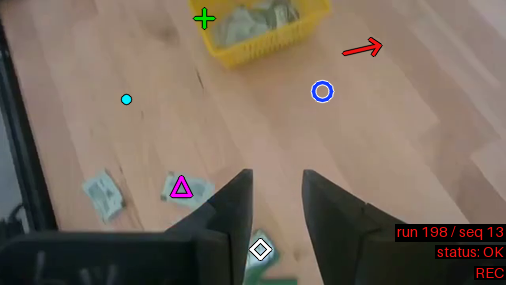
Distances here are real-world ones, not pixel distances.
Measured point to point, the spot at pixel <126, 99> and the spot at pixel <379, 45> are 351 millimeters apart.
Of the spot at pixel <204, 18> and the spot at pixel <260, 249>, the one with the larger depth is the spot at pixel <204, 18>.
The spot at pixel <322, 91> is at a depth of 330 millimeters.
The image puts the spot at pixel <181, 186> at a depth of 307 millimeters.
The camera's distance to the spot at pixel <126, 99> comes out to 345 millimeters.
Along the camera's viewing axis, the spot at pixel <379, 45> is 344 millimeters out.
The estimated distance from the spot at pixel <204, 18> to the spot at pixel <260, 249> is 305 millimeters.
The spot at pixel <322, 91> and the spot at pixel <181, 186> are 214 millimeters apart.
